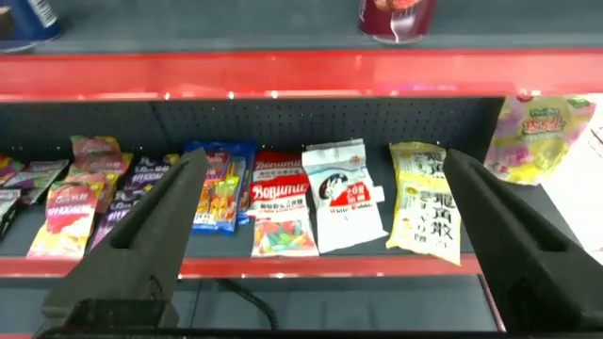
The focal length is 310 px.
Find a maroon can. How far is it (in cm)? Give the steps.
Position in the image: (396, 17)
Opposite edges: (359, 22), (430, 22)
Size in the image = 430 - 359 = 71 px
Real size ≈ 6.0 cm
Depth = focal length × real size / size in the image = 310 × 6.0 / 71 = 26.2 cm
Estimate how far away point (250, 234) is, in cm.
61.6
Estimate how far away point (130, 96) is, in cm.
29.0
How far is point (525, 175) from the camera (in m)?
0.675
